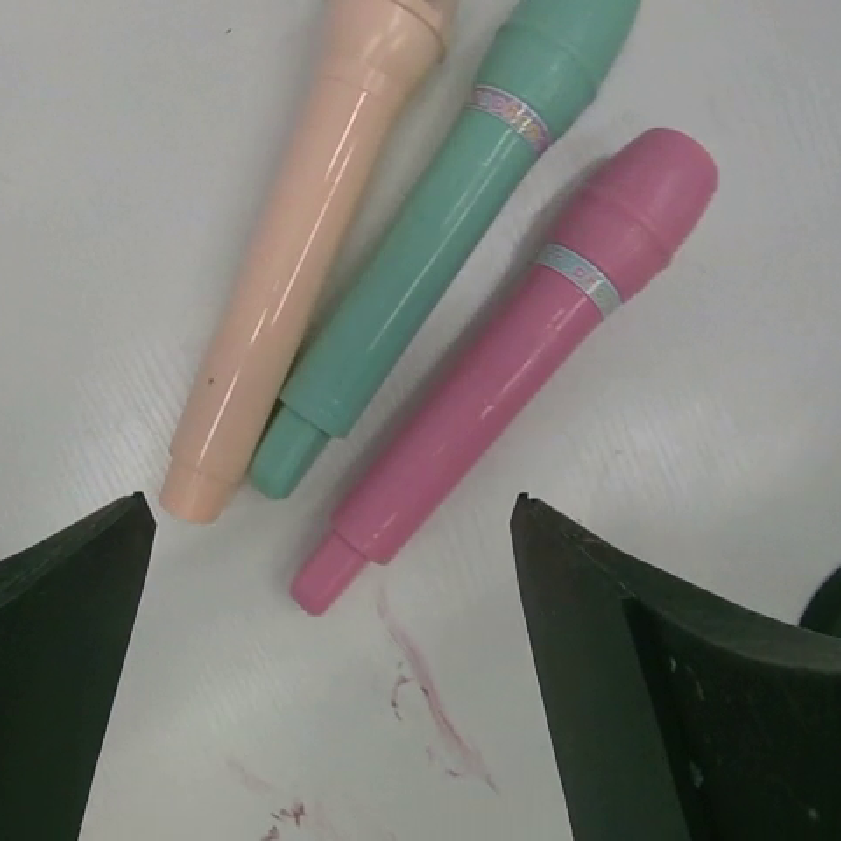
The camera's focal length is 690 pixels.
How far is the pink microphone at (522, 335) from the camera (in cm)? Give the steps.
Physical size ~ 22.8 cm
Edge pixels: (293, 585), (698, 145)
Size in the image = sqrt((698 - 293)**2 + (585 - 145)**2) = 598 px
Depth = focal length * physical size / size in the image = 690 * 22.8 / 598 = 26.3 cm
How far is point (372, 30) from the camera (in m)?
0.233
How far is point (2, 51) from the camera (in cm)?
26.4
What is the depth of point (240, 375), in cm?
25.4
